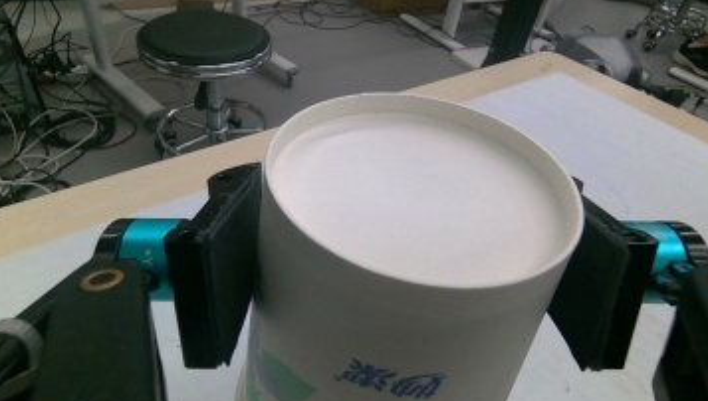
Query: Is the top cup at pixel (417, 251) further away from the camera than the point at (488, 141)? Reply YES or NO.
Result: NO
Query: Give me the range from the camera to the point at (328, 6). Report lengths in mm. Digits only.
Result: 2508
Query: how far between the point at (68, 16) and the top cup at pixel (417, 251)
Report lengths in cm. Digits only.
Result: 248.9
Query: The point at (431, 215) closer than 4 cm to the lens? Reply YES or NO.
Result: NO
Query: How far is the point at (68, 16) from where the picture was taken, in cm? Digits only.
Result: 197.5
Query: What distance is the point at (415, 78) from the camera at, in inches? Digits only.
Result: 77.4
